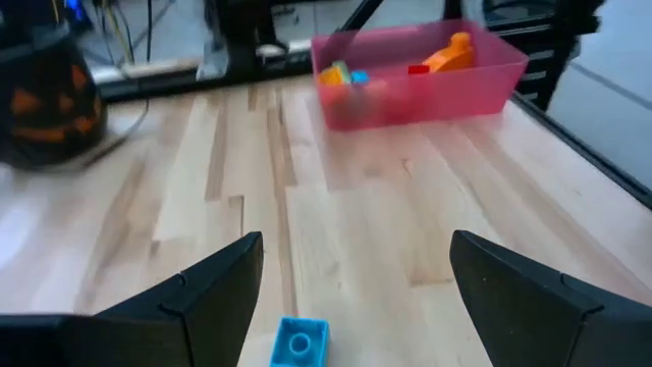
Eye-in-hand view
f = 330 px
[request] if the hand moves 20 in straight ahead, does it still fall short of the pink tray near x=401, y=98
Yes or no?
[reply] No
[request] In end-effector terms, how much left/right and up/down until the tool tip points at the pink tray?
[reply] 3.0 in to the right; 0.8 in up
